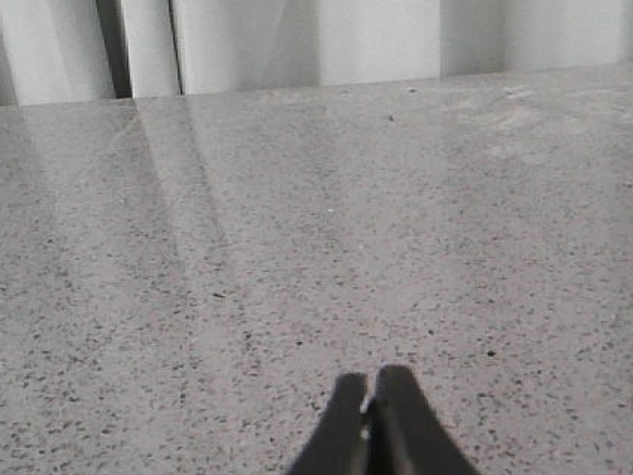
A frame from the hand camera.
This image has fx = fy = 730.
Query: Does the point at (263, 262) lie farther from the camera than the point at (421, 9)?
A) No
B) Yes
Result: A)
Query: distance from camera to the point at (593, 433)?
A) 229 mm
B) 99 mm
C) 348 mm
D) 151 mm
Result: A)
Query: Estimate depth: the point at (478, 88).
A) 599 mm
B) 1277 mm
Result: A)
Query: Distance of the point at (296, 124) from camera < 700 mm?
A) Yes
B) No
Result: A)
